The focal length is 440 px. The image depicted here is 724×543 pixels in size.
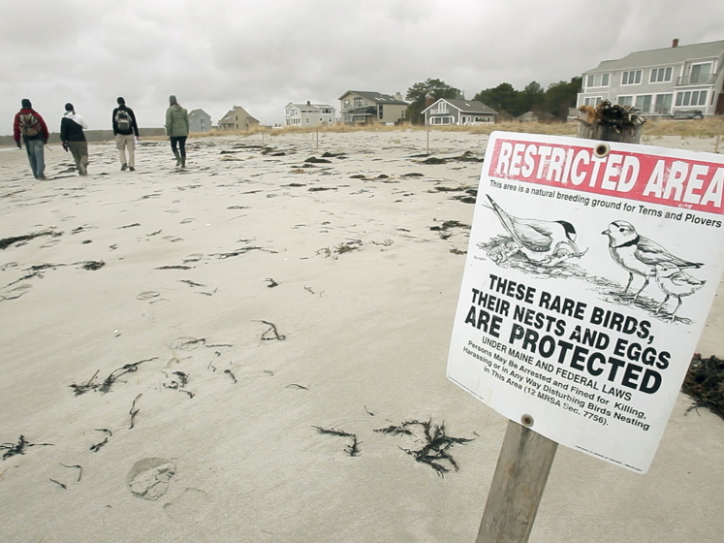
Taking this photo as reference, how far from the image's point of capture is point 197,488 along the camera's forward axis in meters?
1.83

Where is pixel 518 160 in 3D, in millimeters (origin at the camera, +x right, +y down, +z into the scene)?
(399, -284, 1121)

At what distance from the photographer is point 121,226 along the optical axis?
5.69 metres

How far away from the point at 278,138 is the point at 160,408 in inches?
948

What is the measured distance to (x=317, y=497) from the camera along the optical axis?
71.0 inches

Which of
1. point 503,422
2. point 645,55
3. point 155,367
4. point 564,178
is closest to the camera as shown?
point 564,178

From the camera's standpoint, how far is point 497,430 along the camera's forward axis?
212 cm

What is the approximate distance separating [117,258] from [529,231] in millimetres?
4473

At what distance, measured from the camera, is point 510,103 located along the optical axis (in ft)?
203

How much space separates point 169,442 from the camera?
2.07m

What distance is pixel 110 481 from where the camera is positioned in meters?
1.88

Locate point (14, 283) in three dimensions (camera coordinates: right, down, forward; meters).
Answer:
(-3.15, 0.11, 3.92)

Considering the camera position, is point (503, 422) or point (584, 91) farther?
point (584, 91)

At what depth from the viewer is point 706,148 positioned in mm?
12605

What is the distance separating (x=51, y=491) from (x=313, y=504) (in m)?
1.13

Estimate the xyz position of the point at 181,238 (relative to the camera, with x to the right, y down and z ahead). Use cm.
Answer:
(-210, -39, 506)

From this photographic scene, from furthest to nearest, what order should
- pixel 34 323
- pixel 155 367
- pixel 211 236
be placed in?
pixel 211 236 → pixel 34 323 → pixel 155 367

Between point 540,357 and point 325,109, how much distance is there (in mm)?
81972

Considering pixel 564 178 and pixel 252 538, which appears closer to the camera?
pixel 564 178

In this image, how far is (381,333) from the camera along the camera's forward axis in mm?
2962

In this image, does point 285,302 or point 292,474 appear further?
point 285,302

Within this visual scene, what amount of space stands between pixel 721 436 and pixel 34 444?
10.7 ft

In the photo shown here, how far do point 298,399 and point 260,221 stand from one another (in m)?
3.67
